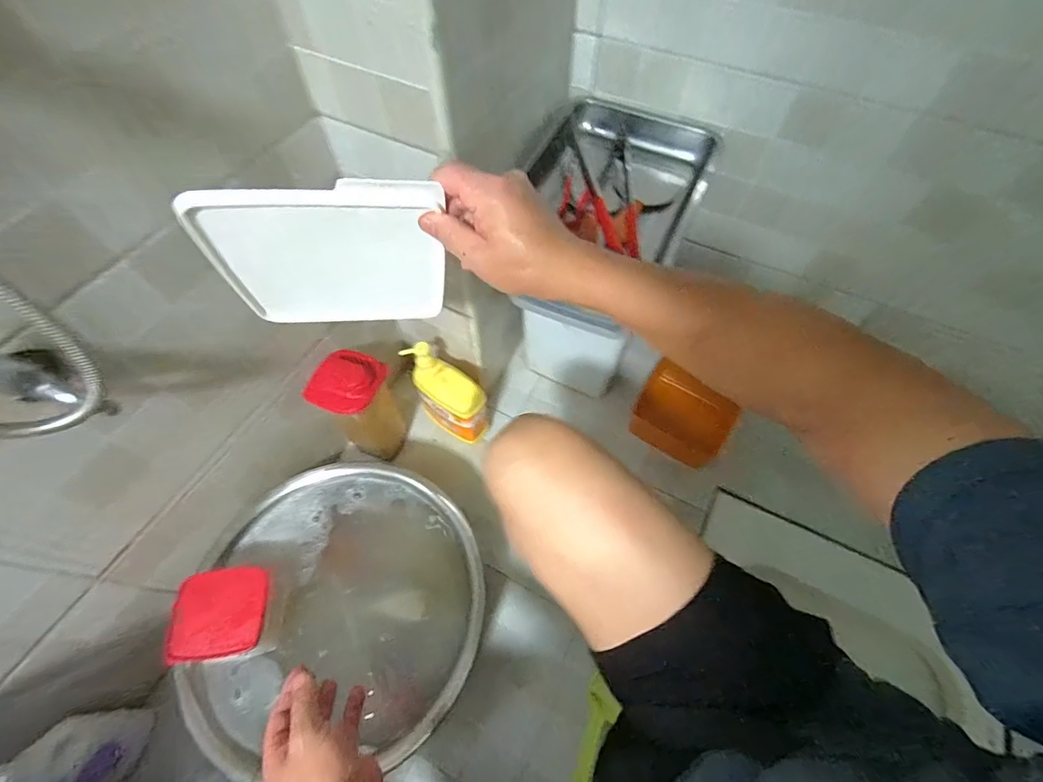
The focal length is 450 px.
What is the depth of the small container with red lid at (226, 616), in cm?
66.7
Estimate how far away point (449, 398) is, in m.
0.860
